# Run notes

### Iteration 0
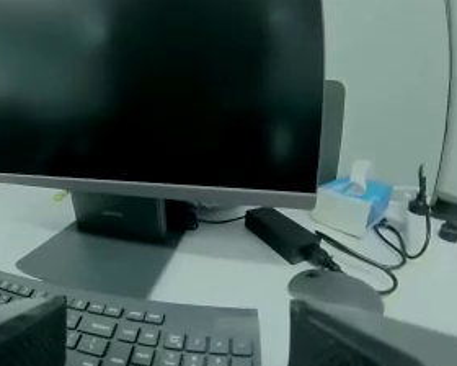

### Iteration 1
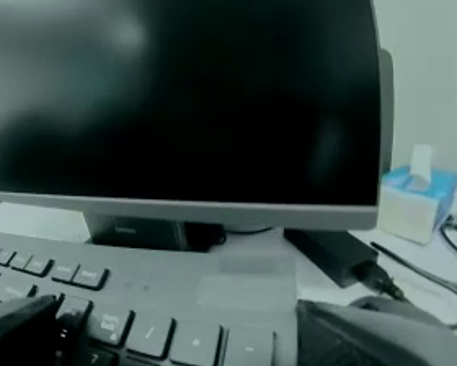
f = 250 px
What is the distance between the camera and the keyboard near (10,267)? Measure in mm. 103 mm
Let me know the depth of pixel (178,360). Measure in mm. 79 mm
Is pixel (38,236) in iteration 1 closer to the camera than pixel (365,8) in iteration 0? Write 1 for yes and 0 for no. 1
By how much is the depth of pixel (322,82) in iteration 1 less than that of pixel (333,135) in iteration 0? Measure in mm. 370 mm
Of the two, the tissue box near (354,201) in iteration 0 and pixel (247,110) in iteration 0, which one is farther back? the tissue box near (354,201) in iteration 0
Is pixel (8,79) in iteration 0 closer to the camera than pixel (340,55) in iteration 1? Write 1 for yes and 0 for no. 0
